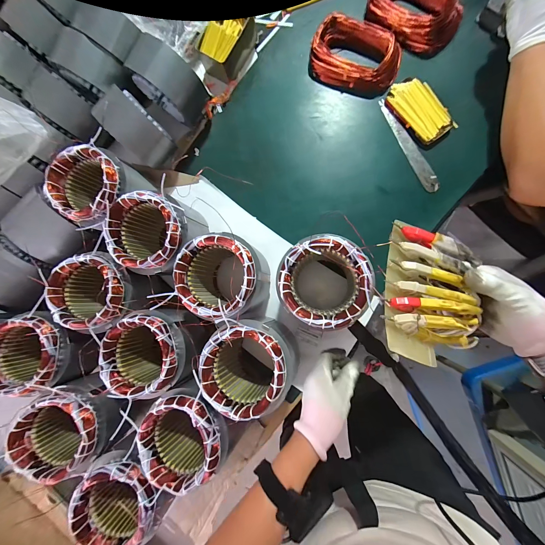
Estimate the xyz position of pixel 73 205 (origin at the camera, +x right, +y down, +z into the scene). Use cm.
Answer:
(-40.5, -13.5, 50.8)

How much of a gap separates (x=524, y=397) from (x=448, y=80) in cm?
62.4

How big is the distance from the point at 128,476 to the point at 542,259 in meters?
1.200

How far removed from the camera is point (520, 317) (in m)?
0.282

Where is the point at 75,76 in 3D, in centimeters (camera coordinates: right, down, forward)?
(-40.9, -40.7, 51.8)

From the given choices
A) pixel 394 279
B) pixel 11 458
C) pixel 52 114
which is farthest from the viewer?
pixel 52 114

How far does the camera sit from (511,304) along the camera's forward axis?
0.278 metres

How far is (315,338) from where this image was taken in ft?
1.734

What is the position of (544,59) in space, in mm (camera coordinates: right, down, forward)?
(462, -363, 425)

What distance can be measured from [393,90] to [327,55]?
16.2 cm

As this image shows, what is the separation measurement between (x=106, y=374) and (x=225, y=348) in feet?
0.693

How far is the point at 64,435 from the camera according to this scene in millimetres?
504

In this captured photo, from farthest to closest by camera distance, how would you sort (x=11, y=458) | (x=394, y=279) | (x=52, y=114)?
(x=52, y=114) → (x=11, y=458) → (x=394, y=279)

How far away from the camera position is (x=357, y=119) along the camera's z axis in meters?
0.551

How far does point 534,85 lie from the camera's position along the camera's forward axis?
16.88 inches

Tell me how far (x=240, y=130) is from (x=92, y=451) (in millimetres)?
704

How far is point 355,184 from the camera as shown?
0.548 metres

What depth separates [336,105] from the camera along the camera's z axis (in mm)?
562

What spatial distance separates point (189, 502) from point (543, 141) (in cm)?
95.5

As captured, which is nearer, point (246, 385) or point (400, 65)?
point (246, 385)

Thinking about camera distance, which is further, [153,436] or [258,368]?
[258,368]

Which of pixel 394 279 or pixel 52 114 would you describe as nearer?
pixel 394 279

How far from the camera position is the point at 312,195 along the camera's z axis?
570 mm
